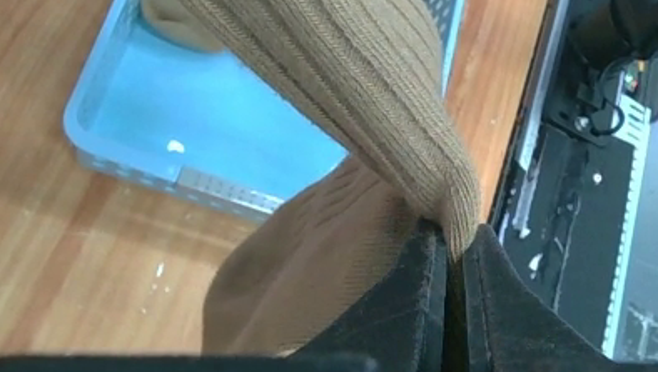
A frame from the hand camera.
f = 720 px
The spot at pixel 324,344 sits 0.09m from the camera.
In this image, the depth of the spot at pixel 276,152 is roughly 0.53m.
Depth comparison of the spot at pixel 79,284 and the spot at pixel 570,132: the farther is the spot at pixel 570,132.
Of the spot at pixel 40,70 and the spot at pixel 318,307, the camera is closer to the spot at pixel 318,307.
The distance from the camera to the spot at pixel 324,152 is 0.54m.
